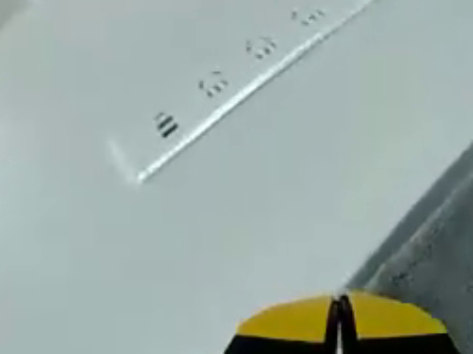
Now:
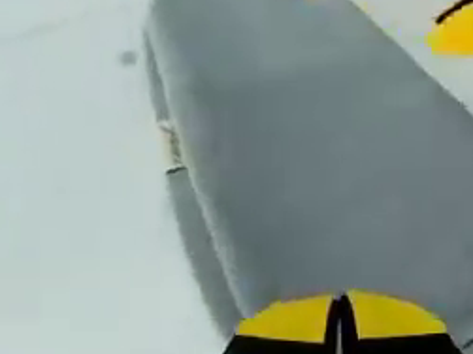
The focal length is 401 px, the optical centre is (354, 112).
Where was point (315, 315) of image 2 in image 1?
on the gripper
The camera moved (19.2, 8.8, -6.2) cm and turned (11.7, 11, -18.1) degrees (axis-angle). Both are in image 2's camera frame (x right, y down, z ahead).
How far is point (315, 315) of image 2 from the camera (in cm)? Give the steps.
In image 1: it moves with the camera, so can't triangulate
Depth by eye ≈ 9.2 cm
